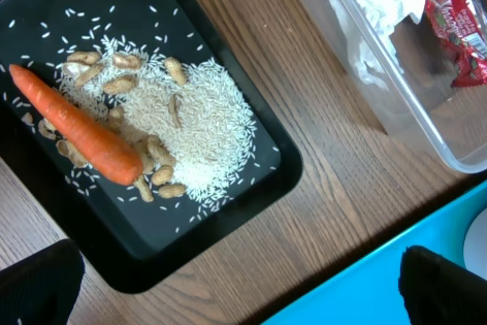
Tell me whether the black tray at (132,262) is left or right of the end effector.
left
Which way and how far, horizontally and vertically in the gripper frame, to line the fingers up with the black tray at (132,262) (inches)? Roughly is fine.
left: 4 inches, down: 6 inches
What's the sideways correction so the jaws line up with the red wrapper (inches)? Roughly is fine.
right: 6 inches
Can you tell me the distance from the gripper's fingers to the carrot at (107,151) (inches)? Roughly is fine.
about 8 inches
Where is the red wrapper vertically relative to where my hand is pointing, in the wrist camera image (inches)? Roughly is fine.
up: 2 inches
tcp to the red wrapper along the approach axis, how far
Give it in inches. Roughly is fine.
about 8 inches
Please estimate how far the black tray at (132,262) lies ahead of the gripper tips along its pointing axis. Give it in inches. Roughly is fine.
about 6 inches
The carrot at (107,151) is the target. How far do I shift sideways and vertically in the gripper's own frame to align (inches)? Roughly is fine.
left: 4 inches, down: 2 inches
